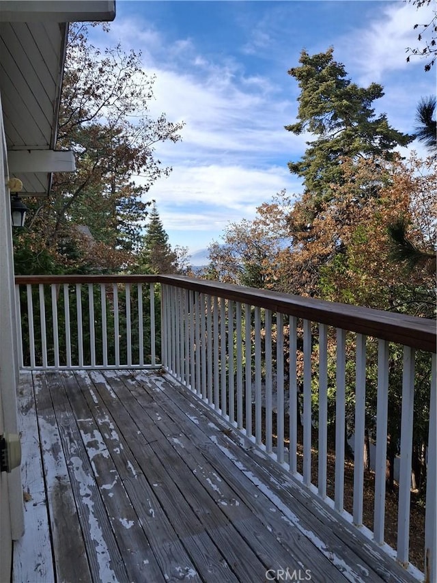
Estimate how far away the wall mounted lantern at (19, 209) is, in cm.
386.3
